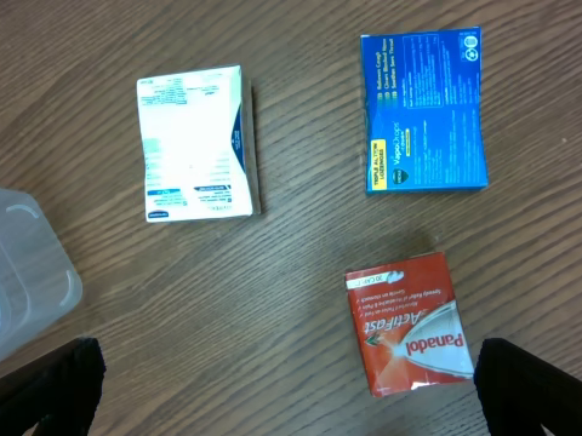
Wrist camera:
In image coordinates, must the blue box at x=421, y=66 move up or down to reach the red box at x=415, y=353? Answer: down
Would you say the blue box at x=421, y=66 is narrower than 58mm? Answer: no
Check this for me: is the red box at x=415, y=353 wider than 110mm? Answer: no
